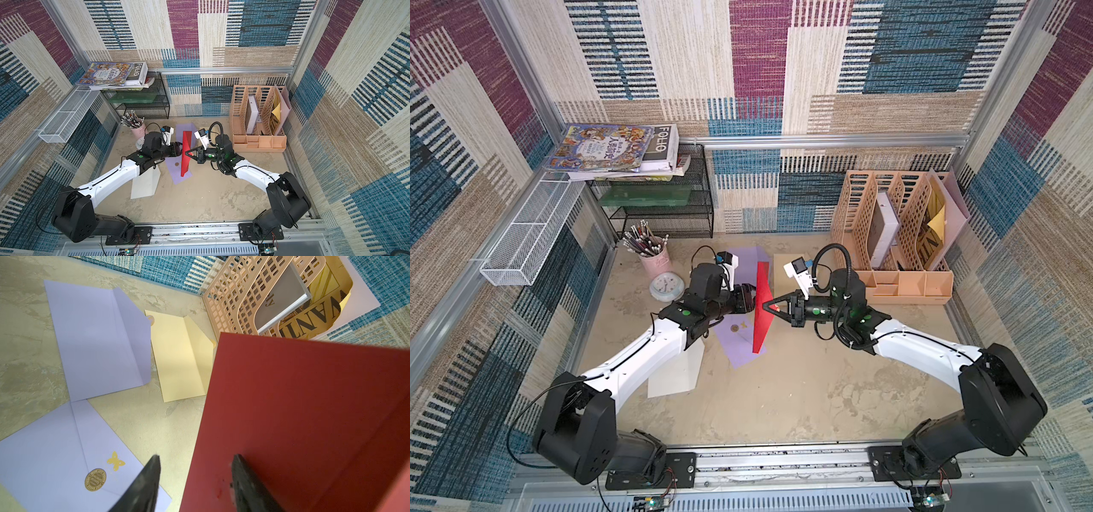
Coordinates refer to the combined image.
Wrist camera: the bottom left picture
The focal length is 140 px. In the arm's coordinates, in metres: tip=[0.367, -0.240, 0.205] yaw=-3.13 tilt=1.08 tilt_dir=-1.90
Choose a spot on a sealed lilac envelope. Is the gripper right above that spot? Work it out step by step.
Sealed lilac envelope: at (44, 466)
Spot straight below the gripper: (138, 464)
Offset right in the picture ≈ -0.111 m
Offset up in the picture ≈ -0.003 m
Picture right, in the arm's axes = (cos(yaw), sin(yaw)) = (cos(-3.13), sin(-3.13)) = (-1.000, -0.012)
Picture up, in the arm's axes = (-sin(yaw), cos(yaw)) = (0.012, -1.000)
Move = offset right × picture right + offset up × picture up = -0.111 × (-1.000, -0.012) + (-0.003) × (0.012, -1.000) = (0.111, 0.004) m
Target = tip + move = (0.367, -0.240) + (0.111, 0.004) = (0.478, -0.236) m
Length of the move = √(0.111² + 0.004²) = 0.111 m
Lined up (within 0.02 m)? 0.111 ≥ 0.02, so no
